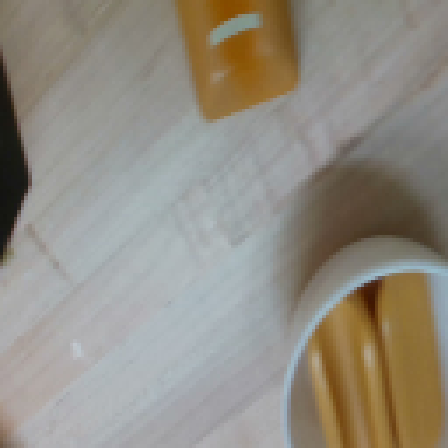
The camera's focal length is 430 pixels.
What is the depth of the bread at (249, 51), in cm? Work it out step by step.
Actual span ≈ 4.8 cm
Opposite edges: (190, 61), (297, 43)
Span in pixels = √((297 - 190)² + (61 - 43)²) = 109 px
Distance = focal length × actual span / span in pixels = 430 × 4.8 / 109 = 18.9 cm
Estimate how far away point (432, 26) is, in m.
0.204
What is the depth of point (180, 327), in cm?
25.1
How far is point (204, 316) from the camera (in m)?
0.249
